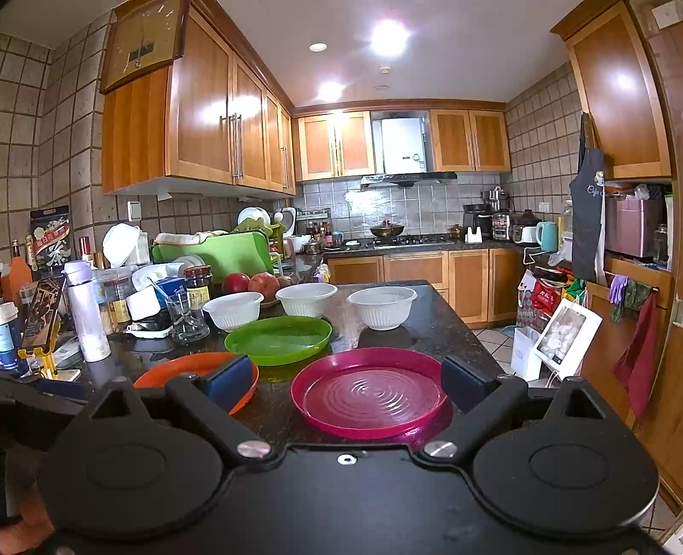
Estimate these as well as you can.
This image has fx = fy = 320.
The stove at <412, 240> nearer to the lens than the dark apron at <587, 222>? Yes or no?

No.

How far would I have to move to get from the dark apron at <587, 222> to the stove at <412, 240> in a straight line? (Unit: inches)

Close to 69 inches.

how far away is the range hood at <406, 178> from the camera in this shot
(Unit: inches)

The camera is 107 inches from the range hood at <406, 178>.

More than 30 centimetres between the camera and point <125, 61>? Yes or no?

Yes.

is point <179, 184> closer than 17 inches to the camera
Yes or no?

No.

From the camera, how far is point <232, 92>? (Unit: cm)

Roughly 127 centimetres from the viewpoint.

